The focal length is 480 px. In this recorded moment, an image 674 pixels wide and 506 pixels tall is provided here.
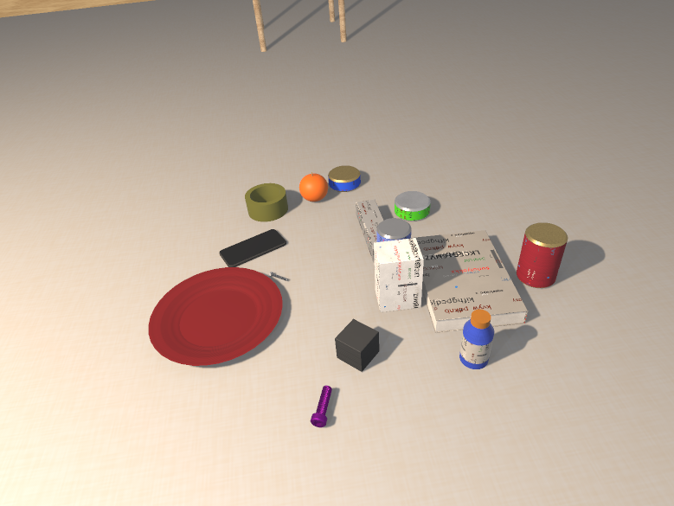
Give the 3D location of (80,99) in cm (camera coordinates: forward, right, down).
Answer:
(192.8, -103.2, -62.0)

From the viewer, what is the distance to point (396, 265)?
843mm

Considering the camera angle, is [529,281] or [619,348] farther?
[529,281]

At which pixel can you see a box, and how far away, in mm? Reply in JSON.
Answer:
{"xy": [398, 274], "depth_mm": 858}

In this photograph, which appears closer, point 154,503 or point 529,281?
point 154,503

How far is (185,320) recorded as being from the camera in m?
0.93

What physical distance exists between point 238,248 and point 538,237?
62.8cm

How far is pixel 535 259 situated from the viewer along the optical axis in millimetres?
892

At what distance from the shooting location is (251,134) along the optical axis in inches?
61.42

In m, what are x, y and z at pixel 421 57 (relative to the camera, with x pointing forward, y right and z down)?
(2.016, 0.357, -0.822)

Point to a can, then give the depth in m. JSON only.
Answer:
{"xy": [412, 206], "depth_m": 1.119}

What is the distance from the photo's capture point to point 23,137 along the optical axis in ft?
5.50

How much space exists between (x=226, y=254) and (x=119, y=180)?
1.768 feet

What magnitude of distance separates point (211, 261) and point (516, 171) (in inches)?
32.11

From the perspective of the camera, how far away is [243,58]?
218.2cm

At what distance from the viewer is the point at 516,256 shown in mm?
1011

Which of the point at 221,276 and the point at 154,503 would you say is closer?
the point at 154,503

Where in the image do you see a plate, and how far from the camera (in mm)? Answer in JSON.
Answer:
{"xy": [215, 316], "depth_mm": 935}

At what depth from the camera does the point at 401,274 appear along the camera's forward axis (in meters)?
0.86

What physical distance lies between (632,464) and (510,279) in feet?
1.16
